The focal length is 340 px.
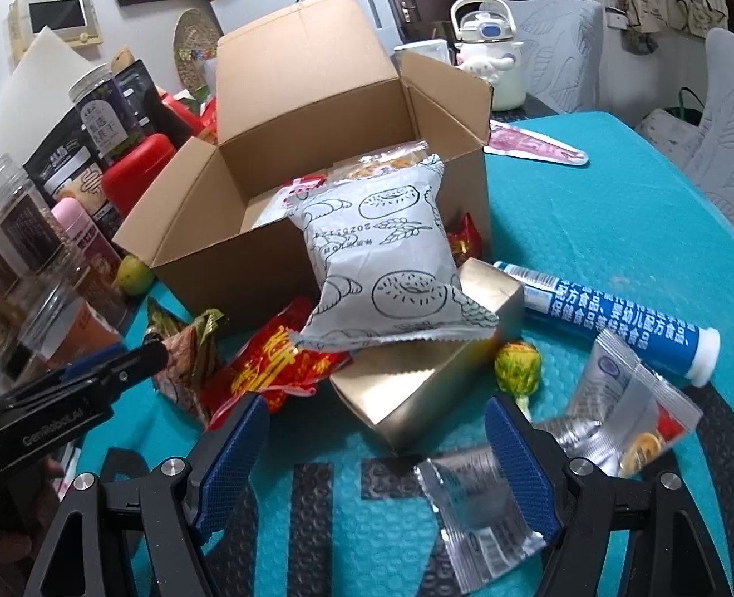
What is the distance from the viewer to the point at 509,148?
12.52 inches

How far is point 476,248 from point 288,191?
249 mm

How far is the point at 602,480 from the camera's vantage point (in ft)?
0.191

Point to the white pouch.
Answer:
[385, 267]

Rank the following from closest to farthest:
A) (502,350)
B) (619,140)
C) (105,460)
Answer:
(502,350) → (105,460) → (619,140)

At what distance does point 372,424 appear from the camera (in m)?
0.132

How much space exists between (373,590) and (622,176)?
0.369m

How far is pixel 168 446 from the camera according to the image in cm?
20.2

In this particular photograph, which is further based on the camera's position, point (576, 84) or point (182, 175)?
point (576, 84)

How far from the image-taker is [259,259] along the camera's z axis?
204 millimetres

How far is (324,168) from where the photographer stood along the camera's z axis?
0.404m

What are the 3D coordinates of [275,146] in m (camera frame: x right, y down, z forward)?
(-0.111, -0.182, 0.375)

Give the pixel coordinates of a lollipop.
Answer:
[518, 368]

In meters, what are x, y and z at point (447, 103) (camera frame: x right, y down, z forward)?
(0.059, -0.146, 0.221)

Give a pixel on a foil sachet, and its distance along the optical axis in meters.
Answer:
(474, 513), 0.115 meters

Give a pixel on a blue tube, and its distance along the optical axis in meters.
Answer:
[613, 312], 0.144 meters

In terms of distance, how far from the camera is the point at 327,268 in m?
0.135

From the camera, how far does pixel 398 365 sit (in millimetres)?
146

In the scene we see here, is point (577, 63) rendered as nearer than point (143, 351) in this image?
No

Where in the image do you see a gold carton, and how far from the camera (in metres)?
(429, 385), 0.140 metres

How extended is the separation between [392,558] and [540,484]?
101 millimetres

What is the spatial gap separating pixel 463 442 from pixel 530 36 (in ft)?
2.567
